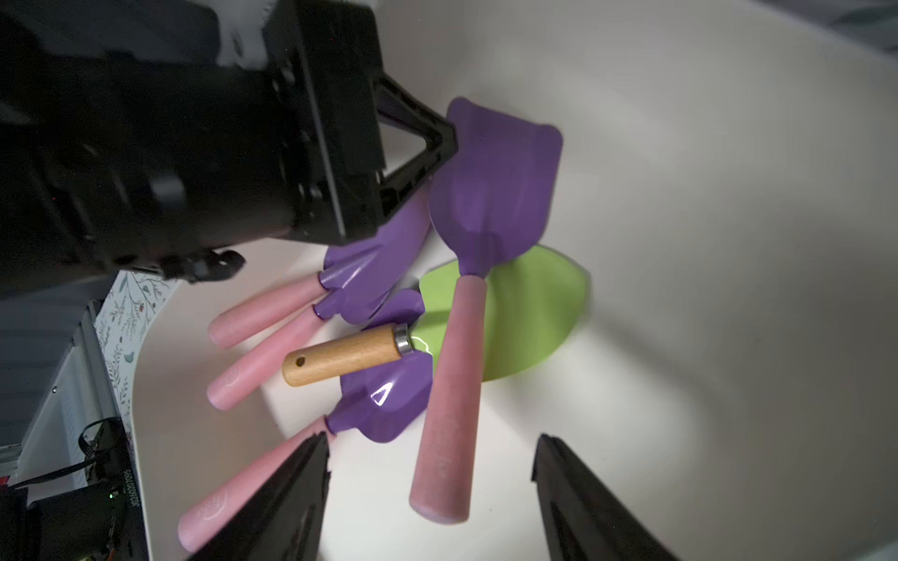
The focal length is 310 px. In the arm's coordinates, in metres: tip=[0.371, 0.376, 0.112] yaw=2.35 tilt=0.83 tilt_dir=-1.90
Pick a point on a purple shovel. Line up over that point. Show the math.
Purple shovel: pixel (454, 378)
Going straight down, the gripper lands at: (478, 431)
Error right in the image ≈ -0.011 m
Error up in the image ≈ 0.019 m
Image right, in the arm's axes = (cos(yaw), sin(yaw)) = (cos(2.35), sin(2.35)) = (-0.703, 0.711)
Image up, in the arm's axes = (-sin(yaw), cos(yaw)) = (-0.711, -0.703)
Move = error right · image right + error up · image up = -0.011 · (-0.703, 0.711) + 0.019 · (-0.711, -0.703) = (-0.006, -0.021) m
Target = tip + move = (0.371, 0.376) + (-0.006, -0.021) = (0.365, 0.355) m
Length of the move = √((-0.006)² + (-0.021)²) = 0.022 m
Already lined up (within 0.02 m)? 0.022 ≥ 0.02, so no
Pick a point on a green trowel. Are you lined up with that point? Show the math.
Green trowel: pixel (529, 311)
Going straight down, the gripper lands at: (478, 431)
Error right in the image ≈ 0.015 m
Error up in the image ≈ 0.051 m
Image right, in the arm's axes = (cos(yaw), sin(yaw)) = (cos(2.35), sin(2.35)) = (-0.703, 0.711)
Image up, in the arm's axes = (-sin(yaw), cos(yaw)) = (-0.711, -0.703)
Move = error right · image right + error up · image up = 0.015 · (-0.703, 0.711) + 0.051 · (-0.711, -0.703) = (-0.047, -0.025) m
Target = tip + move = (0.371, 0.376) + (-0.047, -0.025) = (0.324, 0.351) m
Length of the move = √((-0.047)² + (-0.025)²) = 0.053 m
Lined up (within 0.02 m)? 0.053 ≥ 0.02, so no
